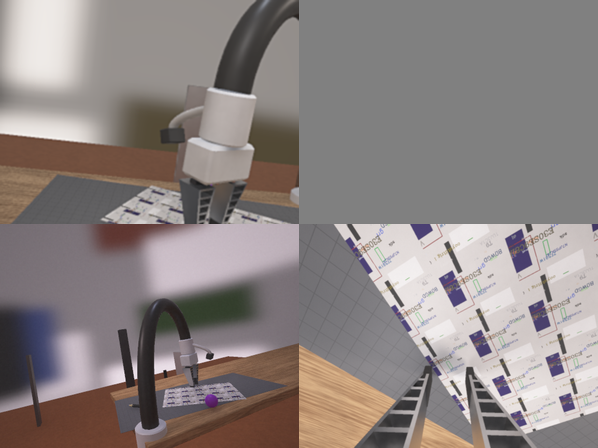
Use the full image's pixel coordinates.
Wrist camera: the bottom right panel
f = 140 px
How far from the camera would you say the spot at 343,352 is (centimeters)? 14.6 centimeters or so.
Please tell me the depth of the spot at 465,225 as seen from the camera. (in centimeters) The depth is 10.5 centimeters.
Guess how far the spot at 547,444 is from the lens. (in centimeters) I'd say 19.3 centimeters.
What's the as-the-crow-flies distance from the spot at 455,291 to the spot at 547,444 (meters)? roughly 0.245 meters
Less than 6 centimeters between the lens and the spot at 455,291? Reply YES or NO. NO
